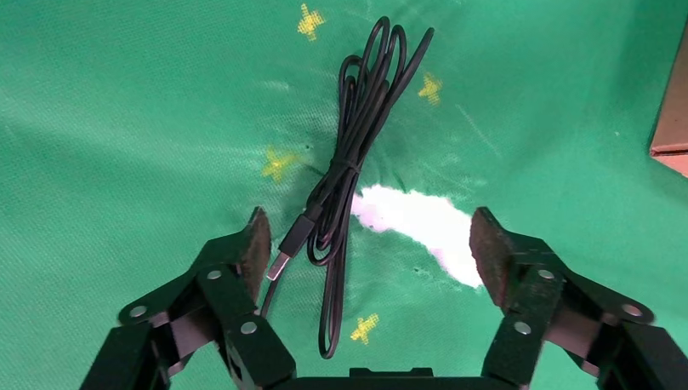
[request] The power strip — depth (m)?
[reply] There isn't a power strip in this view.
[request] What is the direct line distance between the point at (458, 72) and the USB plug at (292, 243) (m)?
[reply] 0.126m.
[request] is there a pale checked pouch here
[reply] No.
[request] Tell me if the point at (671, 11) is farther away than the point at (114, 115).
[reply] Yes.
